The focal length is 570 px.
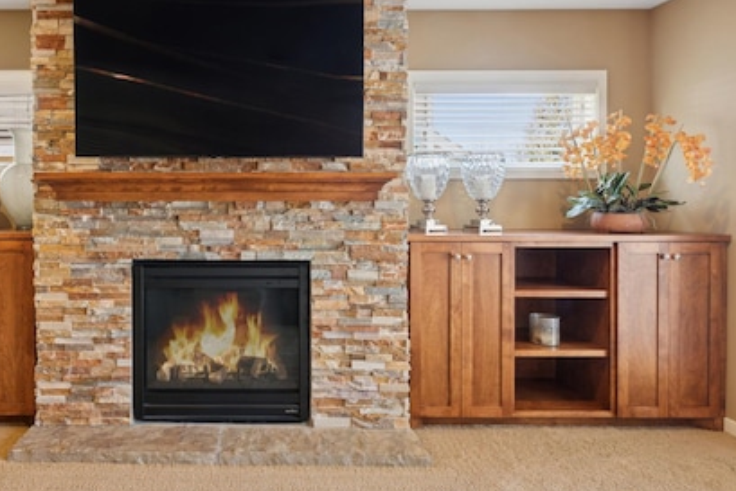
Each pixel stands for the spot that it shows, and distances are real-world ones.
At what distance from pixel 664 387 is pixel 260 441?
2.16 metres

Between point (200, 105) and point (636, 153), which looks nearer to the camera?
point (200, 105)

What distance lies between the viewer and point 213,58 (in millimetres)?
2756

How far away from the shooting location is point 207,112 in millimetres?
2762

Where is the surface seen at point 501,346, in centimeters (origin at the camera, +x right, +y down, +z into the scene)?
(69, 53, 323)

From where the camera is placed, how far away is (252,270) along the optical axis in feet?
9.56

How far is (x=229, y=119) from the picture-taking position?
2.78 m

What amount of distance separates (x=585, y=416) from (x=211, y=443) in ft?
6.54

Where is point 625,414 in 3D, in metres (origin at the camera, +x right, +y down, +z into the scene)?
(1.34, 0.89, 3.32)

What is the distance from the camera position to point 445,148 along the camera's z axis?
3746 millimetres

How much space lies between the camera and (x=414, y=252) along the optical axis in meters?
3.10

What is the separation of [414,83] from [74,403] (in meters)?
2.71

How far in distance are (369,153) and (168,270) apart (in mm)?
1204

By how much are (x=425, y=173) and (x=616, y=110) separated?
142cm

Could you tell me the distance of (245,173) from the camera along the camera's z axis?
8.68 feet

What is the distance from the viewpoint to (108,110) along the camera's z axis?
2702 millimetres

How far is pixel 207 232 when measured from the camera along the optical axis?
2.85 m

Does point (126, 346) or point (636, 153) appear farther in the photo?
point (636, 153)

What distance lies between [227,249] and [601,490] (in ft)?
6.51

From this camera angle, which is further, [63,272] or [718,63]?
[718,63]

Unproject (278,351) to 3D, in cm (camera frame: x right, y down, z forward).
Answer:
(-49, 56, 304)
